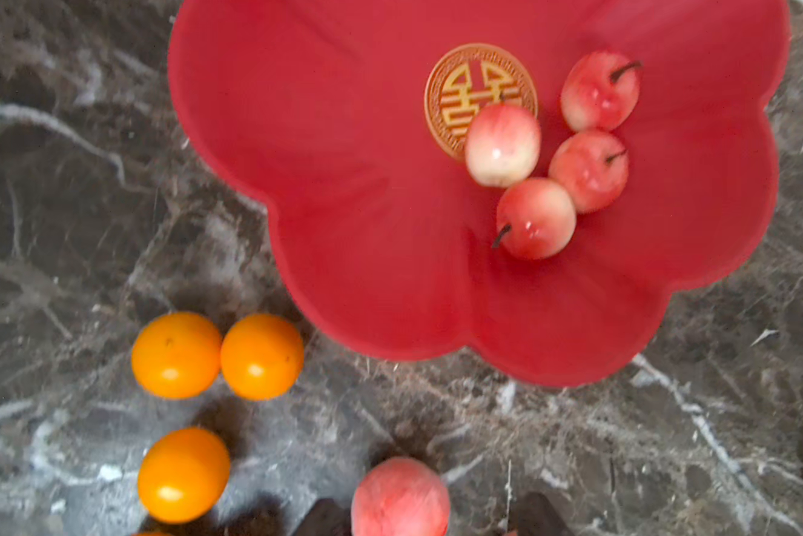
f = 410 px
Would the right arm have the shorter reach to the small red stemmed fruit @ 534,209, if arms stood at the photo's left and right edges?
Options: yes | no
Answer: yes
If you cut the picture in two and binned the half without the small red stemmed fruit @ 534,209, which half, right or left, did you bin?
Options: left | right
Answer: left
